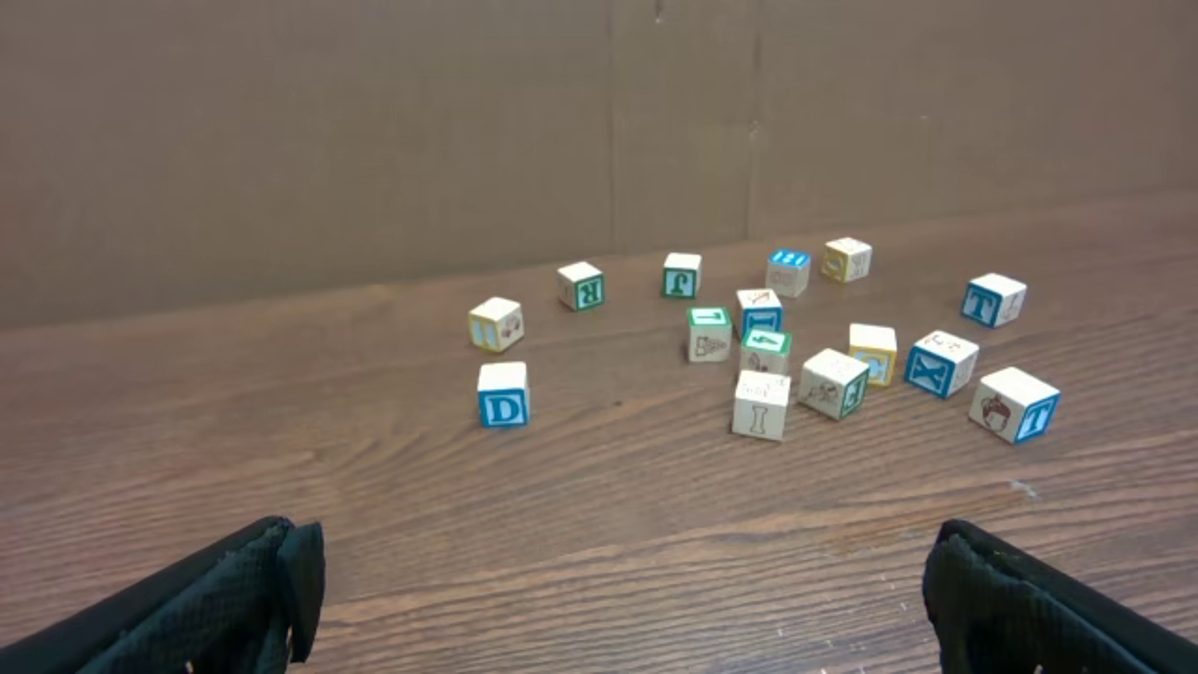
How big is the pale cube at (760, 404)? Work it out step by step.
Actual size ≈ 4.0 cm
Opposite edges: (756, 437), (765, 372)
Apparent size = sqrt((765 - 756)^2 + (437 - 372)^2) = 66 px
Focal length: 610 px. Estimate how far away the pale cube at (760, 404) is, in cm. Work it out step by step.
Distance = focal length * actual size / apparent size = 610 * 4.0 / 66 = 37.0 cm
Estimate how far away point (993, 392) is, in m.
0.362
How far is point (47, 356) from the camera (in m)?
0.510
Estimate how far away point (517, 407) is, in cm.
39.1
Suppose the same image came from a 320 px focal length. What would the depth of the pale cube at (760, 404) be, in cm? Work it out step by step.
Distance = focal length * actual size / apparent size = 320 * 4.0 / 66 = 19.4 cm
